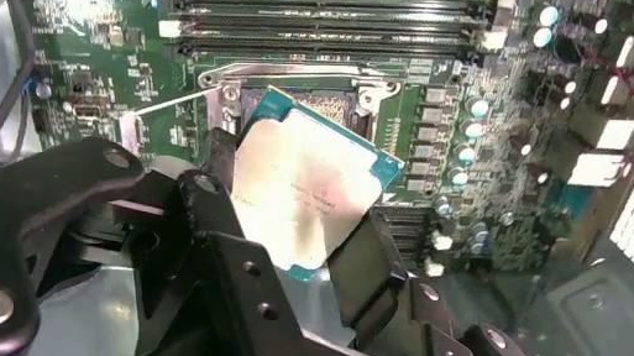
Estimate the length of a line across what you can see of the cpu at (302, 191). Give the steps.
Actual span: about 4.4 cm
Edges: (235, 153), (357, 223)
Apparent span = sqrt((357 - 235)^2 + (223 - 153)^2) = 141 px
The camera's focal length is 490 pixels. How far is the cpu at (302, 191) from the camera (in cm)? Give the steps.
Distance from the camera = focal length * actual span / apparent span = 490 * 4.4 / 141 = 15.3 cm
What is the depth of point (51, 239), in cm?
8.6
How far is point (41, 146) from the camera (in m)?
0.278
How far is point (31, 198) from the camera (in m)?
0.081
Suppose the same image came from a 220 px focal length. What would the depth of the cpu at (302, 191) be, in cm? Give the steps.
Distance from the camera = focal length * actual span / apparent span = 220 * 4.4 / 141 = 6.9 cm
